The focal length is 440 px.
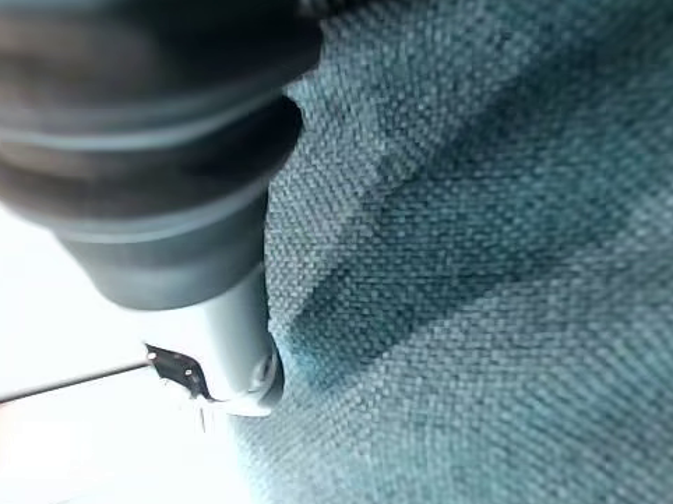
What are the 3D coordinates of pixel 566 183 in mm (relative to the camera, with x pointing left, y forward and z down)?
(-37, 72, -11)

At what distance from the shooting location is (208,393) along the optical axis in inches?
4.03

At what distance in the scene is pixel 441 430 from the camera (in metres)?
0.120

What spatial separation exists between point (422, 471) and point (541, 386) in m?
0.074

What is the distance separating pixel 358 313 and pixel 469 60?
0.176ft

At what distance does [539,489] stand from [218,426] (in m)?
0.098

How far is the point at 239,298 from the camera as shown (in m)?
0.074

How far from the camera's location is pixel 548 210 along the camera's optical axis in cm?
7.3

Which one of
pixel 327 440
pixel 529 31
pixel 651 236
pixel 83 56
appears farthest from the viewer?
pixel 327 440

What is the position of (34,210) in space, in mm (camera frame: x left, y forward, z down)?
(35, 50, -5)

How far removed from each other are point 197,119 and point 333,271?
6.7cm

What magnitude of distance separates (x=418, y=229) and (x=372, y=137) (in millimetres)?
24

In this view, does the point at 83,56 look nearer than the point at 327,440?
Yes

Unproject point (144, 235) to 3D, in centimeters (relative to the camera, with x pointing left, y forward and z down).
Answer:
(2.3, 5.2, -0.2)

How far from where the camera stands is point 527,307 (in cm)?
7.8

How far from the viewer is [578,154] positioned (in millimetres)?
71

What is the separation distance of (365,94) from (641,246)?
63mm

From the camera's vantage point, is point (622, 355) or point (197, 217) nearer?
point (197, 217)

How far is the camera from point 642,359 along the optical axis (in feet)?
0.287

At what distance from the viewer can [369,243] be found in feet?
0.296

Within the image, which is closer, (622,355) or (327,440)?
(622,355)

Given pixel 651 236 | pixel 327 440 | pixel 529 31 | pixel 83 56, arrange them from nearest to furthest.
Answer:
1. pixel 83 56
2. pixel 529 31
3. pixel 651 236
4. pixel 327 440

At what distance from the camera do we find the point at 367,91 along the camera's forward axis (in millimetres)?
86
